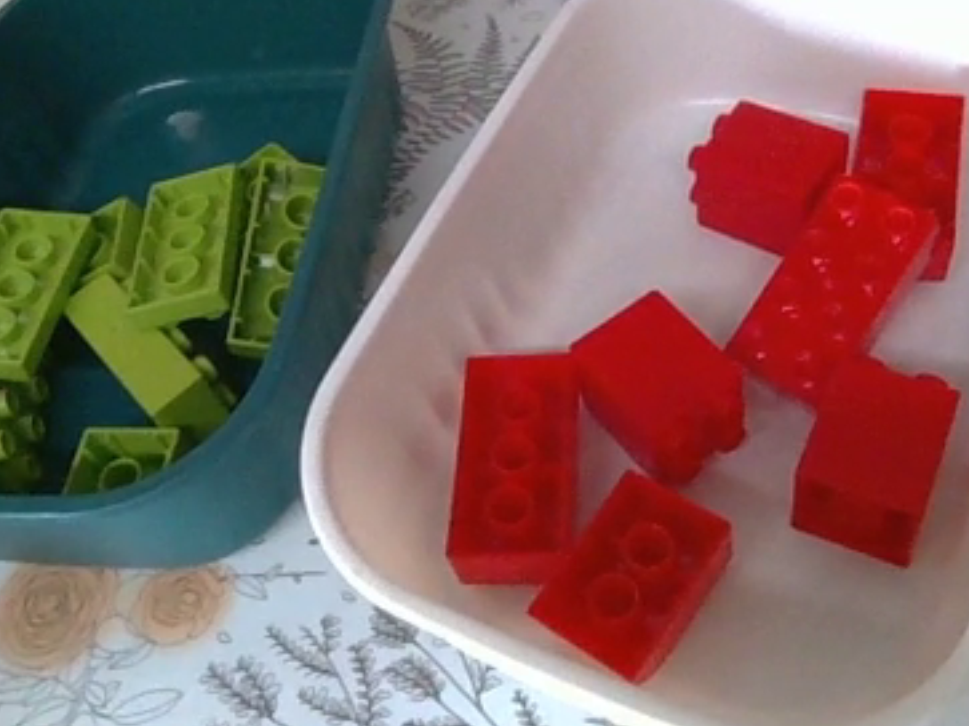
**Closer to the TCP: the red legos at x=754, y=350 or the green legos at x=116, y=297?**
The red legos

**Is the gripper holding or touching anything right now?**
Nothing; no gripper is visible

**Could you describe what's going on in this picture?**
Two containers sit side by side on a surface printed with flowers and ferns. The teal one on the left holds lime green toy bricks, and the white one on the right holds red toy bricks.

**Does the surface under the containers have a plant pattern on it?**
Yes, it is printed with plants.

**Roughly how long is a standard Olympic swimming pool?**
50 metres

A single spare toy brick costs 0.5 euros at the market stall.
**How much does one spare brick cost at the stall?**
0.5 euros

